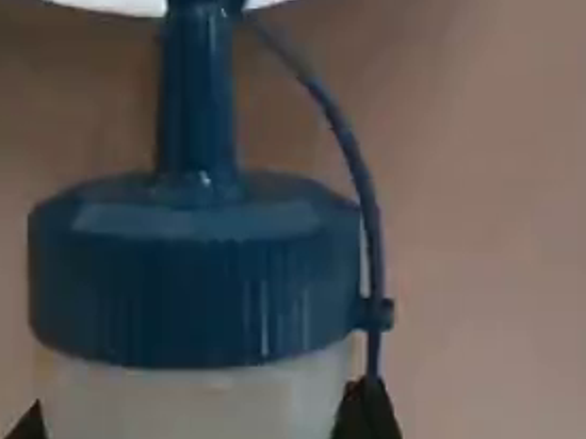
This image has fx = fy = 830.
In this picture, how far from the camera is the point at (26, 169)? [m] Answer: 0.206 m
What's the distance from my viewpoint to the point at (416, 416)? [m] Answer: 0.323 m
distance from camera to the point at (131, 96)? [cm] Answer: 20.5 cm
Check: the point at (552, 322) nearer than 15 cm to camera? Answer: no
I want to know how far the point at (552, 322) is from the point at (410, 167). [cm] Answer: 11.0 cm
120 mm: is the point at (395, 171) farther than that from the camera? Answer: yes
